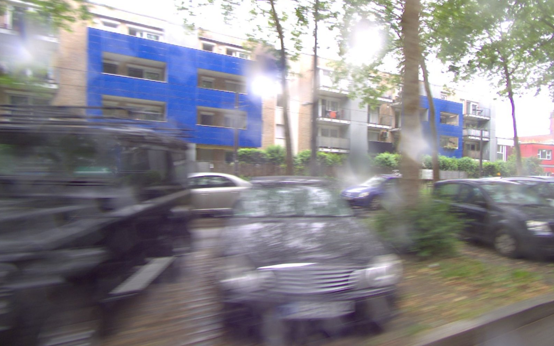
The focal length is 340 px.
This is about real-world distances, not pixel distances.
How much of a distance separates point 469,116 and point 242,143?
3706 cm

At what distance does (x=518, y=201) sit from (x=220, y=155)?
18720 millimetres

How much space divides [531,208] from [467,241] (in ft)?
4.74

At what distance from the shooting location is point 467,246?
7101 mm

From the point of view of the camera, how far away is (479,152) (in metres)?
46.3

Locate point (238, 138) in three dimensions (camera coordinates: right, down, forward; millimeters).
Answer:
(-3169, -2705, 27653)

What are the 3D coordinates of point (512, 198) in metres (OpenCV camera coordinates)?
(4.77, 0.50, 7.03)

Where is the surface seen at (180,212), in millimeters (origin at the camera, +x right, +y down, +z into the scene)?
(-1586, 627, 5575)

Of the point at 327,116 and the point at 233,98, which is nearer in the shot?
the point at 233,98

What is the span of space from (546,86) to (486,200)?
32.2 meters

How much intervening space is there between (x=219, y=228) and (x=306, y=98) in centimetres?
747

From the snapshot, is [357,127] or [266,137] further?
[357,127]

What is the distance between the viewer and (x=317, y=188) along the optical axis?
20.5 feet

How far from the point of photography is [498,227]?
691 centimetres

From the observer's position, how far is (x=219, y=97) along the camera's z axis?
26.7 meters

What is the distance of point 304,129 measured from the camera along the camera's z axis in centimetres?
3309

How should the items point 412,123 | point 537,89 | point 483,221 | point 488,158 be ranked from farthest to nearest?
point 488,158 → point 537,89 → point 483,221 → point 412,123

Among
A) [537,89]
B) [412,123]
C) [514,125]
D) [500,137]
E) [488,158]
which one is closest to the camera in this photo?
[412,123]

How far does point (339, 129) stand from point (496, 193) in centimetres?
2829

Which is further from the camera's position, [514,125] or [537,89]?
[537,89]

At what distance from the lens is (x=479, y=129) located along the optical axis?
46.1 meters

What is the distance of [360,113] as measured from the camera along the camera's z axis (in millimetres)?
34594

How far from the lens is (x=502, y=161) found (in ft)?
140
